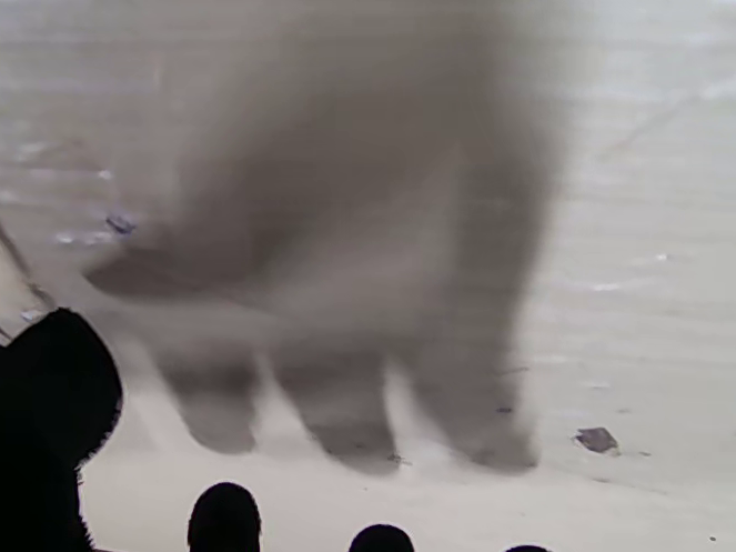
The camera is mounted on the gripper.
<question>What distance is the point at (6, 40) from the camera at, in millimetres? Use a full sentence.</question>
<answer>The z-distance from the camera to the point at (6, 40) is 69 mm.</answer>
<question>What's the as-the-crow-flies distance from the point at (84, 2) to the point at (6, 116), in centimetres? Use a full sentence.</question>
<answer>The Euclidean distance from the point at (84, 2) to the point at (6, 116) measures 2.4 cm.</answer>
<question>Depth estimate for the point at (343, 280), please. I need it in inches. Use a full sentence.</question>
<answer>The camera sees the point at (343, 280) at a depth of 4.1 in.</answer>
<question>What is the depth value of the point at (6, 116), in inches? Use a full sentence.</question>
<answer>The depth of the point at (6, 116) is 3.1 in.</answer>
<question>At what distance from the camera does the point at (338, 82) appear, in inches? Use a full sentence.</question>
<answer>The distance between the lens and the point at (338, 82) is 2.8 in.</answer>
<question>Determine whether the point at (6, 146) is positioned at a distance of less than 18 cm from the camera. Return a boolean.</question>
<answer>True</answer>
